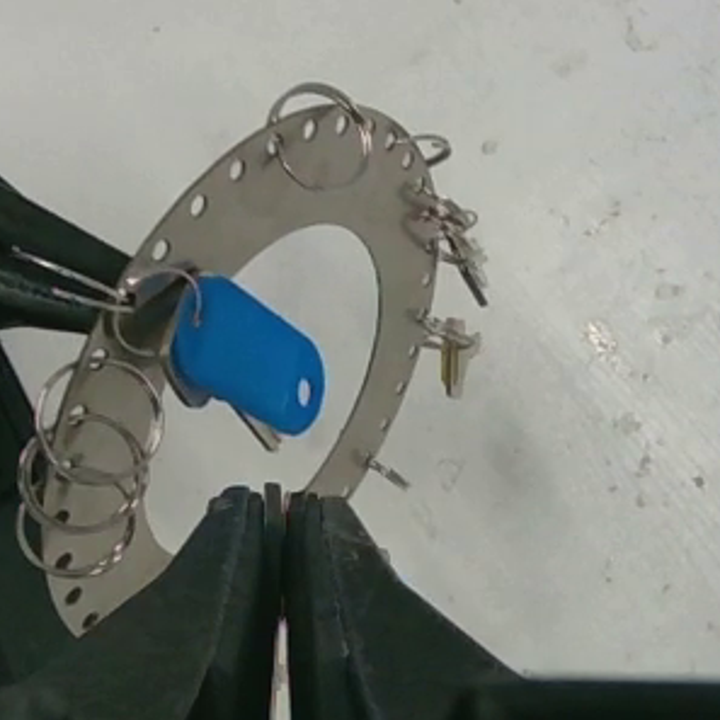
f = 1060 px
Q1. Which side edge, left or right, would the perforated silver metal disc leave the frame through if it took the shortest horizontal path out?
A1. Left.

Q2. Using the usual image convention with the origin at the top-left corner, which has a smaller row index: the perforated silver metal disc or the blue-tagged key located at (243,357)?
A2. The perforated silver metal disc.

